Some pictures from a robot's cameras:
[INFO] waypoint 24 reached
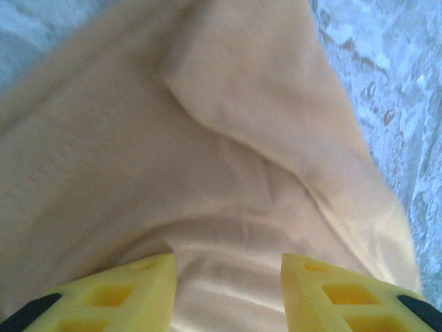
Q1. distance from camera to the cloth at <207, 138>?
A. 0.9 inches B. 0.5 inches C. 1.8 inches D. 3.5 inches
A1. D

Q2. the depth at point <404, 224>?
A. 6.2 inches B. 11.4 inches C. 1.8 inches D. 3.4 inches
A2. A

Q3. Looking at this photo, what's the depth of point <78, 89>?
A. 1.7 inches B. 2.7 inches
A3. B

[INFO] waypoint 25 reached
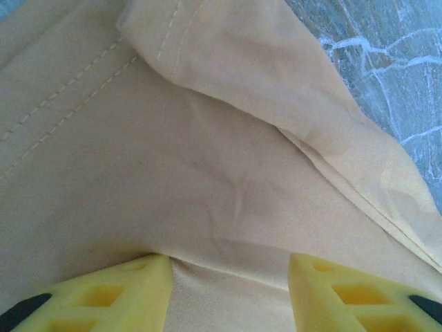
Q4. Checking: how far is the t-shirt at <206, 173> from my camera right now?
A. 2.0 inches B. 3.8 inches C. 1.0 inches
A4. B

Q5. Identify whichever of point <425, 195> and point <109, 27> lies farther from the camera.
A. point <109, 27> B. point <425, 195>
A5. B

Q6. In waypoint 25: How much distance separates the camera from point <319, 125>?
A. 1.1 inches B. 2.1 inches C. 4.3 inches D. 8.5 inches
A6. C

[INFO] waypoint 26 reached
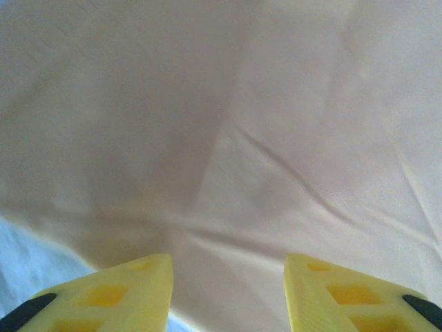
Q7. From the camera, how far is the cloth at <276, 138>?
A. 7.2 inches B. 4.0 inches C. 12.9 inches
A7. B

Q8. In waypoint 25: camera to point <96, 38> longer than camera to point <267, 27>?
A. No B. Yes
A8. A

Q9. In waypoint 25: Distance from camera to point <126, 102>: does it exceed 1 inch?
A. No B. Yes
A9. B

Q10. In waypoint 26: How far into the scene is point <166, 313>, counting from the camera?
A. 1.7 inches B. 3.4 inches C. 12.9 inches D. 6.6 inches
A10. B

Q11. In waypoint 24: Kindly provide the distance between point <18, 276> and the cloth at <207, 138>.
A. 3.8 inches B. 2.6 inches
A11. B

